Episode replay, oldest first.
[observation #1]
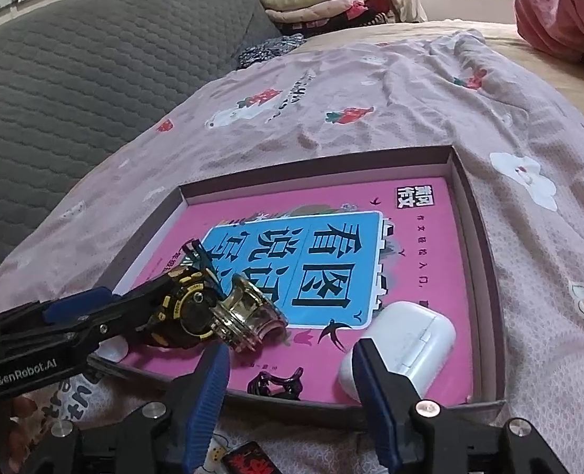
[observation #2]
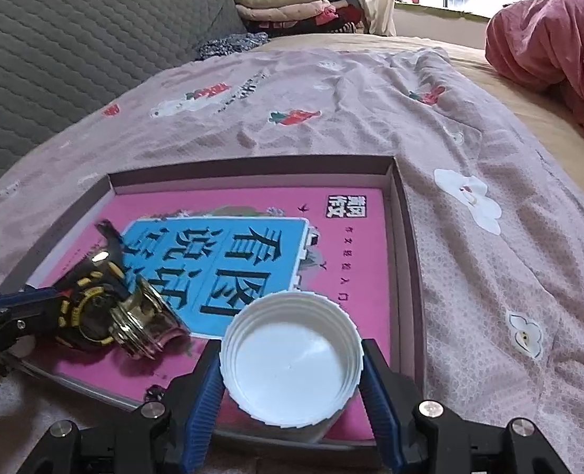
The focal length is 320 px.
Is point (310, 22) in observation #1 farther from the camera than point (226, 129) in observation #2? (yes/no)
yes
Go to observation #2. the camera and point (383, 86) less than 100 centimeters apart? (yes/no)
yes
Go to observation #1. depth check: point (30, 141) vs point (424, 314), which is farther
point (30, 141)
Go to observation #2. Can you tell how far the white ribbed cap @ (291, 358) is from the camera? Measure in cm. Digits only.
10.9
